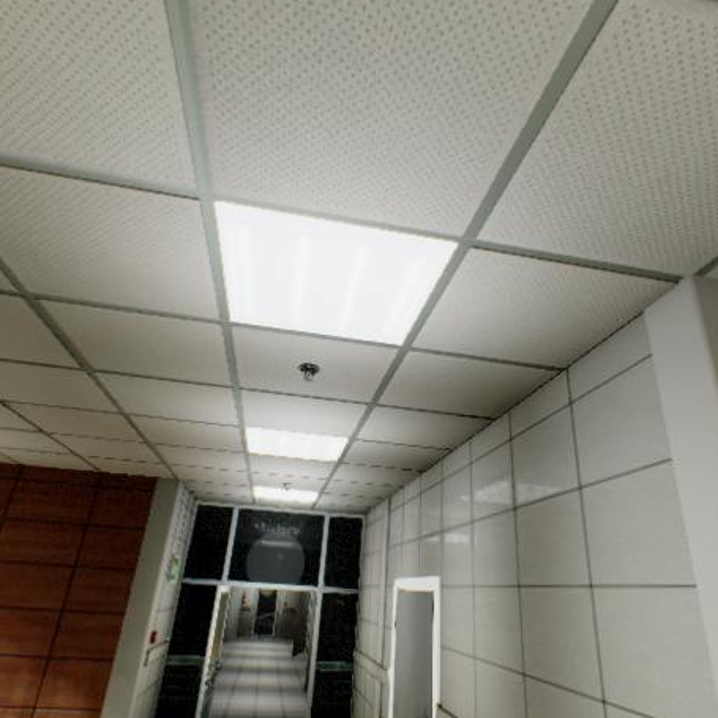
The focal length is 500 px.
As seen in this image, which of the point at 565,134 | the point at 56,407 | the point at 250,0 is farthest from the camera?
the point at 56,407

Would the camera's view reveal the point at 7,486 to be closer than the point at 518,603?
No

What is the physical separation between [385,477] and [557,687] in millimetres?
3552

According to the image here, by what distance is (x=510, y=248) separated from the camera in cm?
202

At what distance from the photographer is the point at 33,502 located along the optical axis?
6771 mm

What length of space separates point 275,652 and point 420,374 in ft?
57.4

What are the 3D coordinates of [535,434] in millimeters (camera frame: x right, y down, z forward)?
(1166, 496, 3287)

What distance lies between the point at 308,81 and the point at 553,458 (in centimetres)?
251

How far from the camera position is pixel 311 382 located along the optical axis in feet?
11.4

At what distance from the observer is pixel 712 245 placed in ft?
6.20

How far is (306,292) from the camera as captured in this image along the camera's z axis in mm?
2425

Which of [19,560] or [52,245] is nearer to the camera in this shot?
[52,245]

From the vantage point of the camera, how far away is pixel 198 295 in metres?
2.53

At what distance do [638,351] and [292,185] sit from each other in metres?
1.78

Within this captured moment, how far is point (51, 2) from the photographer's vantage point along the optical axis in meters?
1.28

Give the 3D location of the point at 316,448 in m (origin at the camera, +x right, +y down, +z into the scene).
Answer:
(-0.42, 0.90, 5.12)

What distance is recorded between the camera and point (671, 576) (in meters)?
2.01

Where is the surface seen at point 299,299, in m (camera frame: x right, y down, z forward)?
(-0.29, -0.30, 2.48)

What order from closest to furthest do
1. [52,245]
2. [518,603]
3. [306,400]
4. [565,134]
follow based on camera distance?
[565,134] < [52,245] < [518,603] < [306,400]

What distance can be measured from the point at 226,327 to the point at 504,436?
2.19 meters

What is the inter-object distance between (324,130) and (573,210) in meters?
0.92

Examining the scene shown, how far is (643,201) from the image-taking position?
171 cm

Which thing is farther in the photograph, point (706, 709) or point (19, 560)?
point (19, 560)
